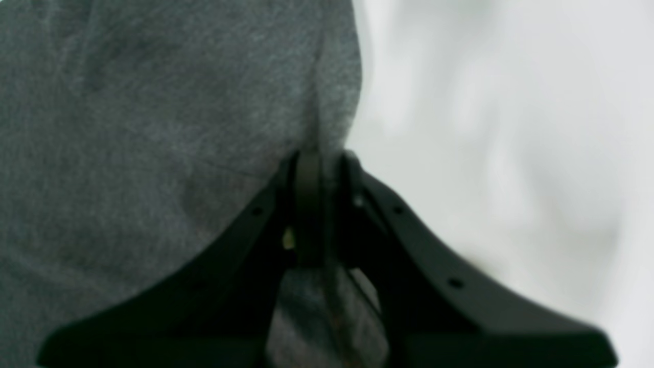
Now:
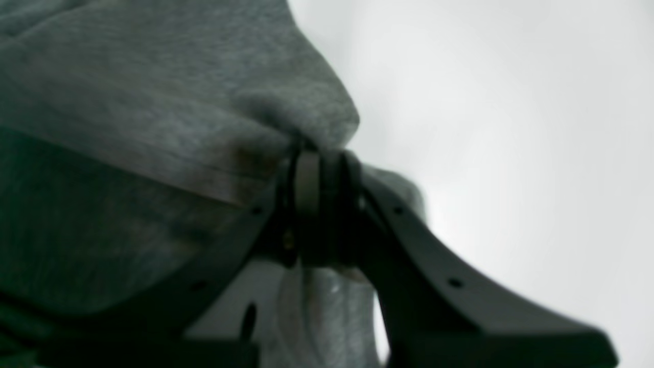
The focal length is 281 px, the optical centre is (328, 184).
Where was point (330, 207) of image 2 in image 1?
moved
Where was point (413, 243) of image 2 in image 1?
on the gripper
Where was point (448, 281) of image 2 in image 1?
on the gripper
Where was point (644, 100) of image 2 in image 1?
out of view
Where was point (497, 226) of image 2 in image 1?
out of view
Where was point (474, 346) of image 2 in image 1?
on the gripper
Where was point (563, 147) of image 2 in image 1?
out of view
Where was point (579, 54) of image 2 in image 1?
out of view
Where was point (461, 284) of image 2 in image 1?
on the gripper
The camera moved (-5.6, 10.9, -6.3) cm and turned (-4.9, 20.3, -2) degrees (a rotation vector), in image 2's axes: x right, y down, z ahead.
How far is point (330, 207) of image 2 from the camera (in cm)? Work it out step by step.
Same point in image 1: it moved, so can't triangulate
Depth by eye ~ 9.5 cm
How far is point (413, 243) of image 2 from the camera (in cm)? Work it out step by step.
Same point in image 1: it moves with the camera, so can't triangulate
Depth by eye ~ 7.0 cm
